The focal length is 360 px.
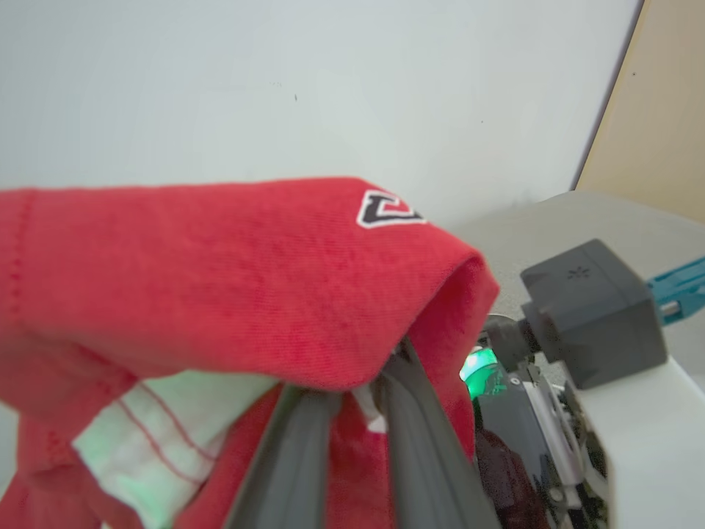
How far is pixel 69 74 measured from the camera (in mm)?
377

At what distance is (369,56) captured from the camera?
0.64 meters

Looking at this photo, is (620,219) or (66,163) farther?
(620,219)

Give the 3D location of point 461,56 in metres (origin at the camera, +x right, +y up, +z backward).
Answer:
(0.231, 0.440, -0.765)

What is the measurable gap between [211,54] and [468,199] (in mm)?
720

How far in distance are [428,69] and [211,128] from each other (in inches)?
18.22

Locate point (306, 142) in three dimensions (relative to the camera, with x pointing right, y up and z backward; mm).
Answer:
(-77, 206, -615)

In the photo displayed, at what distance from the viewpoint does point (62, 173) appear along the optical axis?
1.319 feet

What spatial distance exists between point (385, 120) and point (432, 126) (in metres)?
0.14

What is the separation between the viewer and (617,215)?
96.3cm

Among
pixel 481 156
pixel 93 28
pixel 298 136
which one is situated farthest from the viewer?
pixel 481 156

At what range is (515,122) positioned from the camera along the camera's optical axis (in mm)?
962

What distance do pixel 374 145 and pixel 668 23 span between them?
95.3cm

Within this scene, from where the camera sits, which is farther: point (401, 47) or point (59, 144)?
point (401, 47)

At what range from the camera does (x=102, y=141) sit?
41.9 centimetres

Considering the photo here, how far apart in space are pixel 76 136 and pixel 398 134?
1.804ft

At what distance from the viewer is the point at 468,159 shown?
2.977ft

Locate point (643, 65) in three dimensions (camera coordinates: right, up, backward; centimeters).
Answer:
(84.2, 57.6, -102.0)

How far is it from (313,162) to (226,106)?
17.4cm

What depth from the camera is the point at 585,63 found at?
1044 millimetres

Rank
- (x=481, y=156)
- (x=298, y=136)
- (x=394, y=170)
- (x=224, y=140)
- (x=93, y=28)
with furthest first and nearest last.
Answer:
(x=481, y=156), (x=394, y=170), (x=298, y=136), (x=224, y=140), (x=93, y=28)

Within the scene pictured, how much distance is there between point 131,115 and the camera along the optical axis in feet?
1.41

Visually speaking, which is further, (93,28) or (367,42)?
(367,42)
